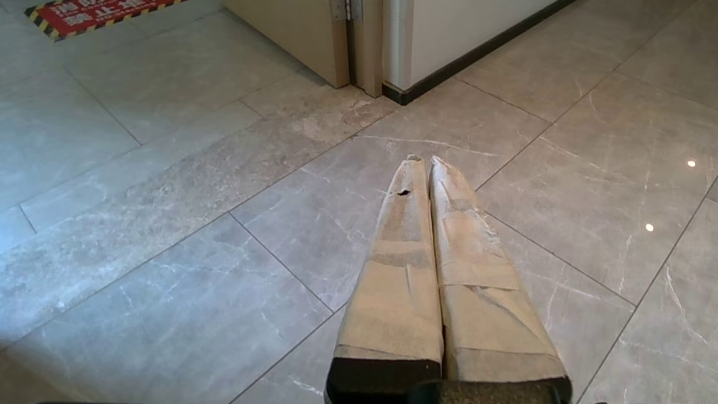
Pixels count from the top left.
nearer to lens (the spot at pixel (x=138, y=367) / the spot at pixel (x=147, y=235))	spot at pixel (x=138, y=367)
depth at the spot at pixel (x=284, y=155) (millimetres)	1158
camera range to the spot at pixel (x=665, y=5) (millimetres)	1741
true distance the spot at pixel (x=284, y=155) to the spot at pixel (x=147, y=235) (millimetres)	372
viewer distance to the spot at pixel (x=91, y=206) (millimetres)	1059
